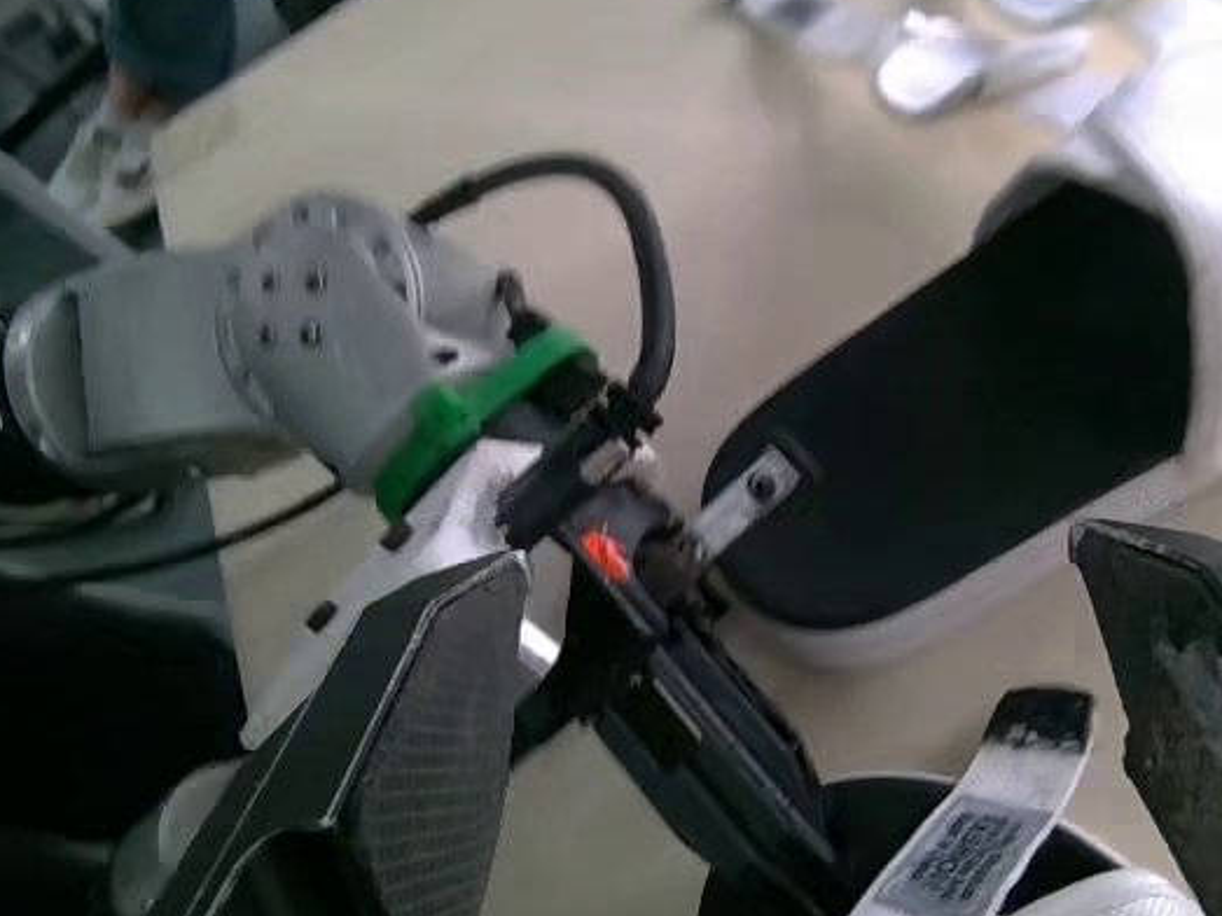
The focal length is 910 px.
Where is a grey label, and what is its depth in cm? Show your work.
Location: (954, 872)
Edges: (931, 837), (1003, 883)
Apparent size = √((1003 - 931)² + (883 - 837)²) = 85 px
Physical size ≈ 1.5 cm
Depth = focal length · physical size / apparent size = 910 · 1.5 / 85 = 16.1 cm
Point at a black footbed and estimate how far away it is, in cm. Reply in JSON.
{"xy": [1022, 384], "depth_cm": 23.5}
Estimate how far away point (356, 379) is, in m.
0.21
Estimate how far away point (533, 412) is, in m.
0.20
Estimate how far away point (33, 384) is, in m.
0.24
